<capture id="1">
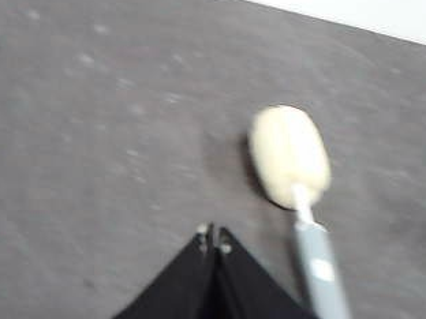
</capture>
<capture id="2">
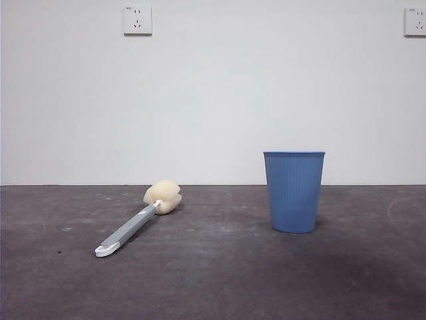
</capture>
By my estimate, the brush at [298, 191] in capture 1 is 44 cm from the camera.
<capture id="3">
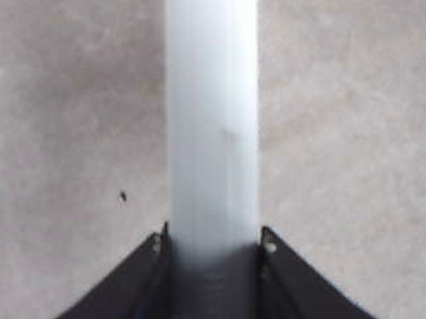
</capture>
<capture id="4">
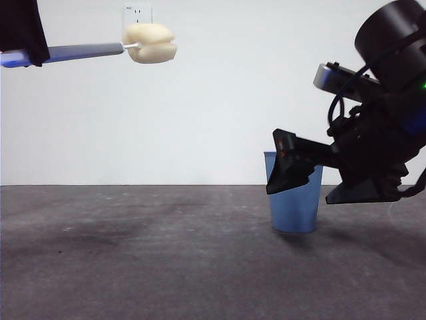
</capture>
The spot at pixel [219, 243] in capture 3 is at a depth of 12 cm.
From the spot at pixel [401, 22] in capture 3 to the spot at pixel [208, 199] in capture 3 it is 28 cm.
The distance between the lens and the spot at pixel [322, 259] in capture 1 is 39 cm.
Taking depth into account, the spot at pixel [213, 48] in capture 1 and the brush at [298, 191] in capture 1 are 26 cm apart.
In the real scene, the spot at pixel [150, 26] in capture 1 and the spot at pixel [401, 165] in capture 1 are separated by 29 cm, point to point.
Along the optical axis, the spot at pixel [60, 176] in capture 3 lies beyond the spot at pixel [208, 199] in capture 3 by 20 cm.
